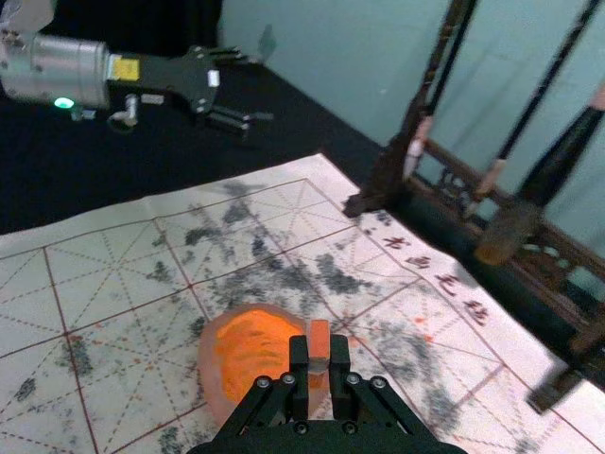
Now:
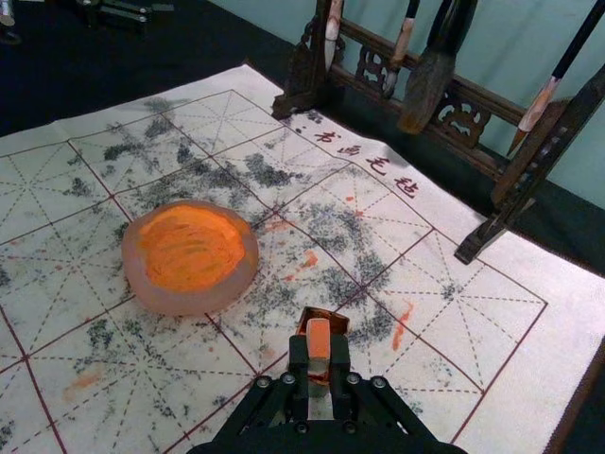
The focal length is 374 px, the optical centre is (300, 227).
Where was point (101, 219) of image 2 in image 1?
[178, 311]
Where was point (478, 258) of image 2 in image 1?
[554, 410]
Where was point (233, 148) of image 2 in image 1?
[305, 244]
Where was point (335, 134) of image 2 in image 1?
[404, 241]
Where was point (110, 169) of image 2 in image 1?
[189, 255]
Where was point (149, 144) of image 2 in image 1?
[227, 230]
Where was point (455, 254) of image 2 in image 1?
[527, 401]
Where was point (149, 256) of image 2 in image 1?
[225, 365]
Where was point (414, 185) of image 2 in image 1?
[484, 311]
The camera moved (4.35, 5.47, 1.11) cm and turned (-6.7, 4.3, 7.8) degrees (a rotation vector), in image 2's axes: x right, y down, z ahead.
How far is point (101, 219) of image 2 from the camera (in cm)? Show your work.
Match in image 1: (178, 311)
Lens distortion: small
Without the rotation = (178, 311) rotated by (6.7, -4.3, -7.8) degrees = (159, 285)
Shift in y = 285 - 219 = 66 px
Pixels from centre = 285 - 227 = 58 px
Depth = (focal length * move down - pixels from centre * move ahead) / shift = (374 * 5.47 - 58 * 1.11) / 66 = (2045.78 - 64.38) / 66 = 1981.4 / 66 = 30.0 cm
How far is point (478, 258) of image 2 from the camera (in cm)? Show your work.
Match in image 1: (554, 410)
Lens distortion: small
Without the rotation = (554, 410) rotated by (6.7, -4.3, -7.8) degrees = (523, 321)
Shift in y = 321 - 258 = 63 px
Pixels from centre = 321 - 227 = 94 px
Depth = (focal length * move down - pixels from centre * move ahead) / shift = (374 * 5.47 - 94 * 1.11) / 63 = (2045.78 - 104.34) / 63 = 1941.44 / 63 = 30.8 cm
